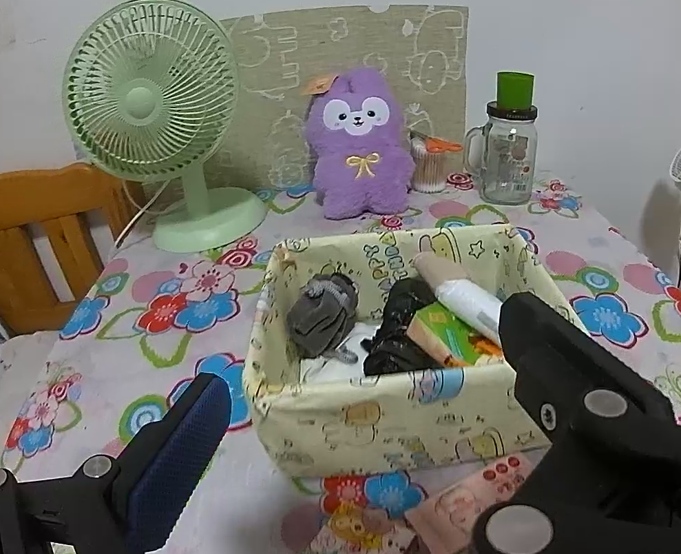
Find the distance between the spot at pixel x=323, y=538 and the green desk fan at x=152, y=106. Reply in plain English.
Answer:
Estimated: 41.5 cm.
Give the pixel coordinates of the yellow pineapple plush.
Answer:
I can't tell, because I don't see any yellow pineapple plush.
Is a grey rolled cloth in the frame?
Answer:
yep
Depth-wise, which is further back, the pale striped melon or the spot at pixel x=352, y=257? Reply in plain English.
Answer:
This photo doesn't show any pale striped melon.
